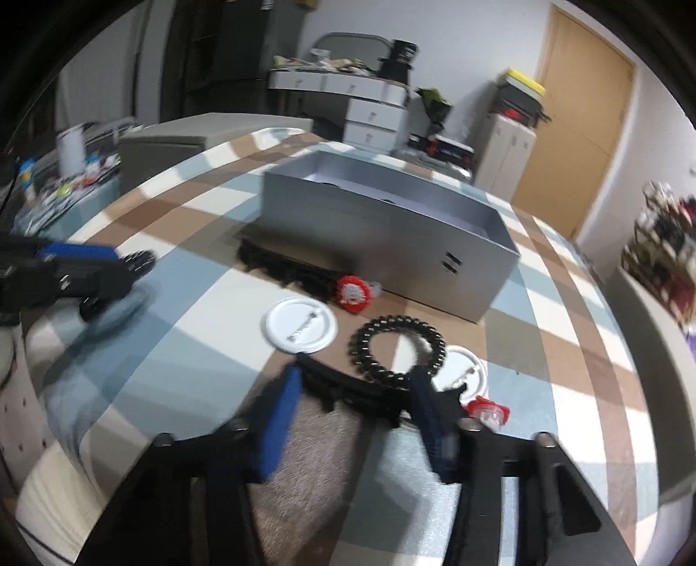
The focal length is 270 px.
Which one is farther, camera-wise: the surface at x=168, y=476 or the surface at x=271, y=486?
surface at x=271, y=486

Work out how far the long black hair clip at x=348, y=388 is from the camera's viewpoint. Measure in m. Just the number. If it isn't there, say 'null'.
0.121

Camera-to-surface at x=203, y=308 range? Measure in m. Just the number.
0.149

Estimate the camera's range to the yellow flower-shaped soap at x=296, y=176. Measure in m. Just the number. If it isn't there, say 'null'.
null

